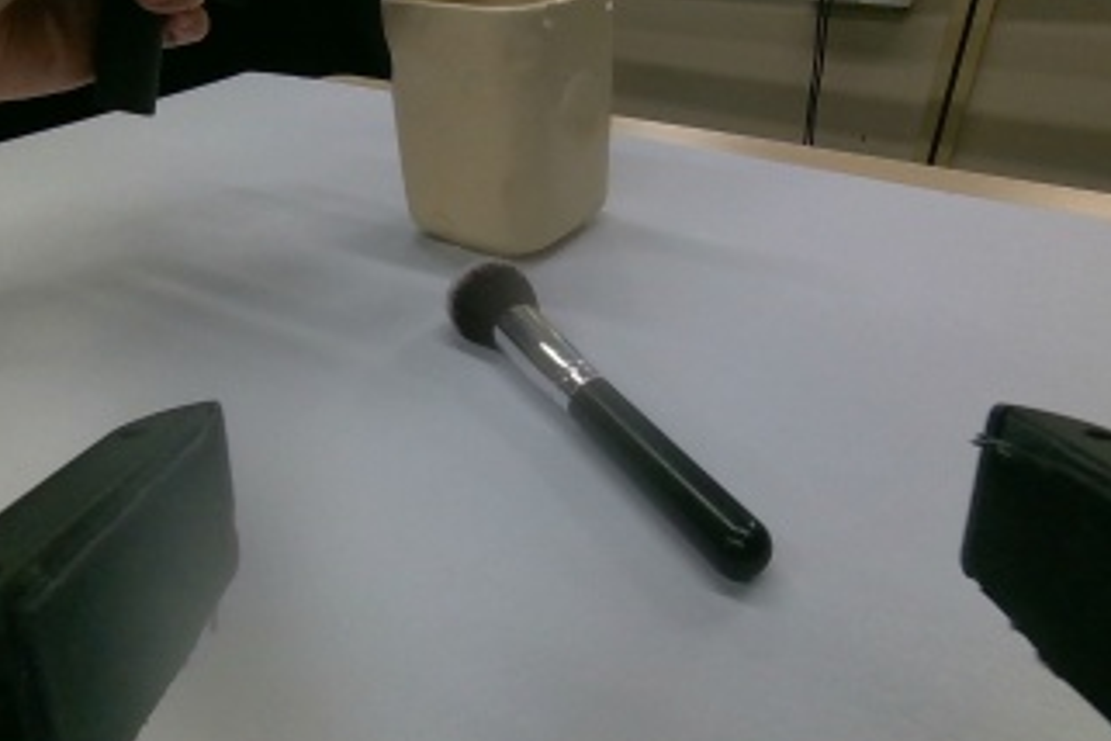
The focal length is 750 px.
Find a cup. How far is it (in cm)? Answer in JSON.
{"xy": [496, 36], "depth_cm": 29.1}
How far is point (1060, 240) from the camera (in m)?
0.345
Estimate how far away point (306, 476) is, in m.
0.236
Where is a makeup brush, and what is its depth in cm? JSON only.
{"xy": [496, 316], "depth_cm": 28.2}
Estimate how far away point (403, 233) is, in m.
0.380
